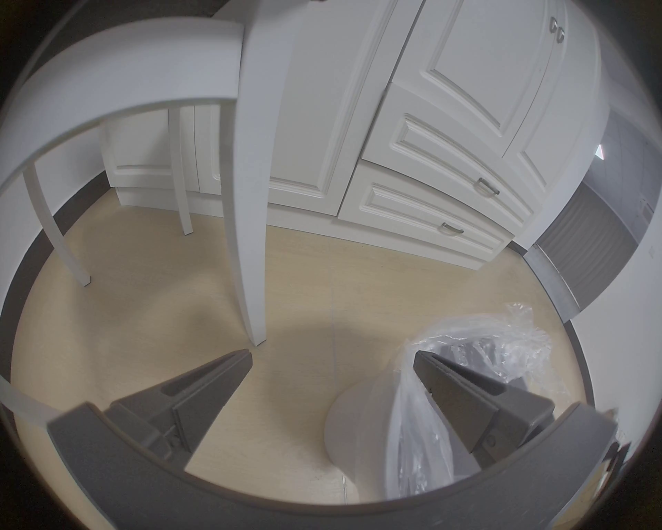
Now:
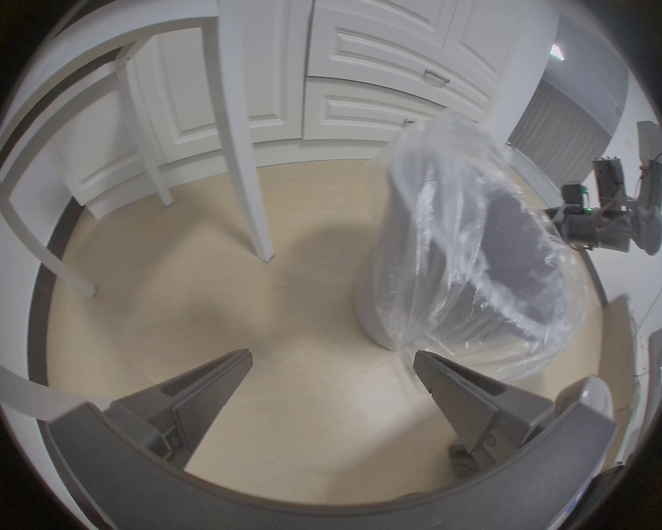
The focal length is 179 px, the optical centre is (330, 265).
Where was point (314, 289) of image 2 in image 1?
[292, 392]
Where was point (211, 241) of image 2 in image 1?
[210, 297]
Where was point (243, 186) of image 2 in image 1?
[244, 299]
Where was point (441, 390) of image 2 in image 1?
on the gripper
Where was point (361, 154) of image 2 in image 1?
[389, 245]
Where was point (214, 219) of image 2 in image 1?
[222, 273]
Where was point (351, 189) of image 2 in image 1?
[368, 285]
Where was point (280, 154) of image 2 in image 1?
[311, 224]
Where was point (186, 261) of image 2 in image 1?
[180, 306]
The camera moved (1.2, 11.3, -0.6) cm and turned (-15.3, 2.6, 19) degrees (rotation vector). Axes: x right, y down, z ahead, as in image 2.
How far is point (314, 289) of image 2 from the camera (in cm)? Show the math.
Same point in image 1: (292, 392)
Lens distortion: too large to triangulate
Depth ~ 32.4 cm
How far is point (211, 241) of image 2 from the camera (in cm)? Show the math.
Same point in image 1: (210, 297)
Lens distortion: too large to triangulate
Depth ~ 34.4 cm
